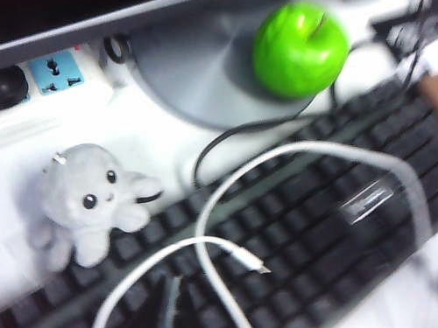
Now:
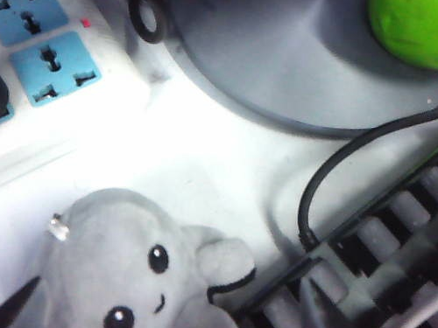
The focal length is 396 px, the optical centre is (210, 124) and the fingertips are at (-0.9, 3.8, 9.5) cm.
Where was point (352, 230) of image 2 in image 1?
[222, 179]
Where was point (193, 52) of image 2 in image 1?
[143, 71]
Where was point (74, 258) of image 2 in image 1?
[69, 171]
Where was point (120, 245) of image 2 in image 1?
[93, 166]
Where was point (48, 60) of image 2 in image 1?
[51, 68]
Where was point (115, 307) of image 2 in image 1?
[88, 194]
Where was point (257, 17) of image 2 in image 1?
[186, 52]
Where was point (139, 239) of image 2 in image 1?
[102, 165]
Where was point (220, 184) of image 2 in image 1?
[150, 152]
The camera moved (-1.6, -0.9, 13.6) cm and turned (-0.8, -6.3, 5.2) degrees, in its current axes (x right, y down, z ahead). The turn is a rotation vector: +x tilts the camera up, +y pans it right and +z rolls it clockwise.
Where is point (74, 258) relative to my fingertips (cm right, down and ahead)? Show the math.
Match in image 1: (69, 171)
Lens distortion: small
Corrected for the turn = (69, 171) rotated by (0.8, 6.3, -5.2) degrees = (121, 174)
Parallax in y = 174 - 258 = -84 px
Pixels from centre = 174 - 124 = 50 px
Depth = (focal length · move down - pixels from centre · move ahead) / parallax = (396 · (-0.9) - 50 · 13.6) / (-84) = (-356.4 - 680) / (-84) = -1036.4 / (-84) = 12.3 cm
Right of the camera = (x - centre x) · depth / focal length = (74 - 210) · 12.3 / 396 = -4.2 cm
Down from the camera = (y - centre y) · depth / focal length = (258 - 124) · 12.3 / 396 = 4.2 cm
Offset = (right, down, depth) - fingertips = (-4.2, 4.2, 12.3) - (-0.9, 3.8, 9.5) = (-3.3, 0.4, 2.8) cm
If I closed now, would that point be between the fingertips? no
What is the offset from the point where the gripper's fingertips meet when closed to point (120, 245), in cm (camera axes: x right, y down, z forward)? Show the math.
Match in image 1: (93, 166)
Lens distortion: small
Corrected for the turn = (93, 166) rotated by (0.8, 6.3, -5.2) degrees = (143, 168)
Parallax in y = 168 - 245 = -77 px
Pixels from centre = 168 - 124 = 44 px
Depth = (focal length · move down - pixels from centre · move ahead) / parallax = (396 · (-0.9) - 44 · 13.6) / (-77) = (-356.4 - 598.4) / (-77) = -954.8 / (-77) = 12.4 cm
Right of the camera = (x - centre x) · depth / focal length = (120 - 210) · 12.4 / 396 = -2.8 cm
Down from the camera = (y - centre y) · depth / focal length = (245 - 124) · 12.4 / 396 = 3.8 cm
Offset = (right, down, depth) - fingertips = (-2.8, 3.8, 12.4) - (-0.9, 3.8, 9.5) = (-1.9, 0.0, 2.9) cm
If I closed now, would that point be between the fingertips? no
